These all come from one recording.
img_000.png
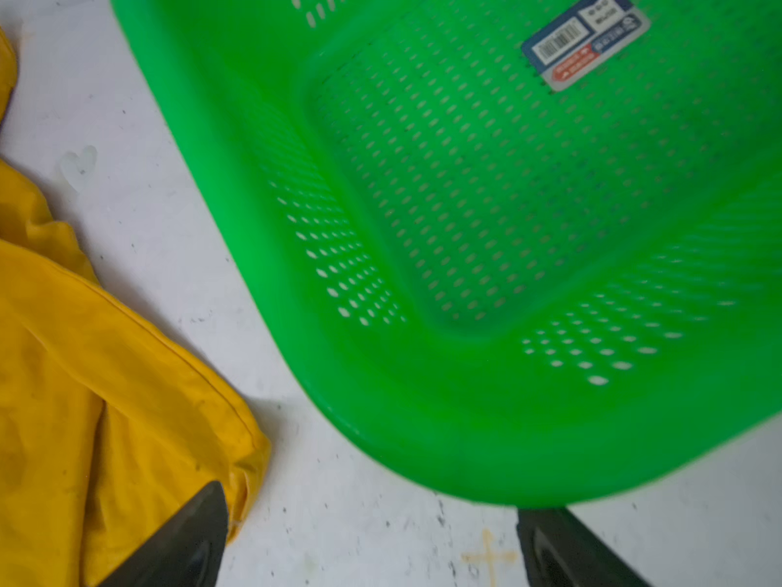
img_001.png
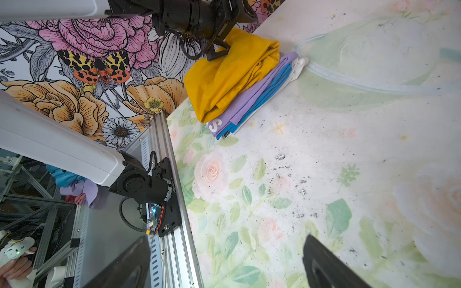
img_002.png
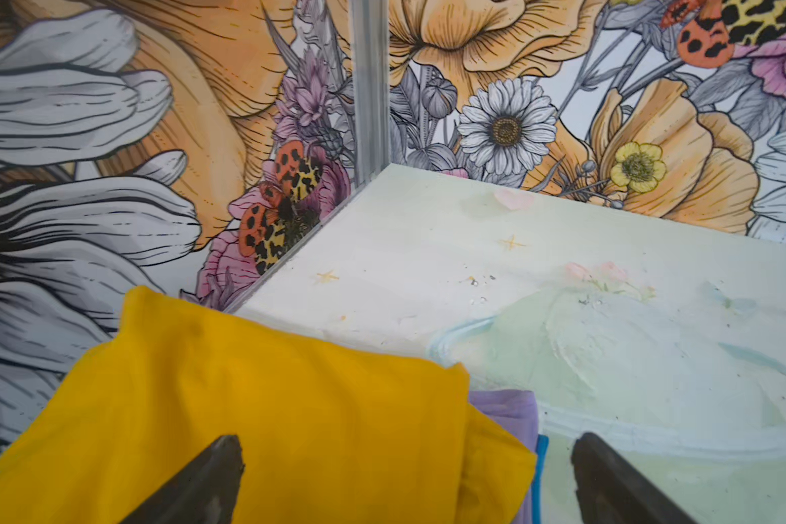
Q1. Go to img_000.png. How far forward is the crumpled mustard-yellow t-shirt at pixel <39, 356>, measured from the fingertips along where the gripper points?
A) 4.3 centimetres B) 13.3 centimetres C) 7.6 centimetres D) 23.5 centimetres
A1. B)

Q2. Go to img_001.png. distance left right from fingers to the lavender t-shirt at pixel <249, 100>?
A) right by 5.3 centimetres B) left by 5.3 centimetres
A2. A)

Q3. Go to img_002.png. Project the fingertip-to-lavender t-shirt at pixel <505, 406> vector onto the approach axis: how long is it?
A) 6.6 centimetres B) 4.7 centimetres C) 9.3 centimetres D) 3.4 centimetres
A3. A)

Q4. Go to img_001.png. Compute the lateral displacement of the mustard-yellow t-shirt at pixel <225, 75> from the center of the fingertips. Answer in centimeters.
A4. right by 0.2 centimetres

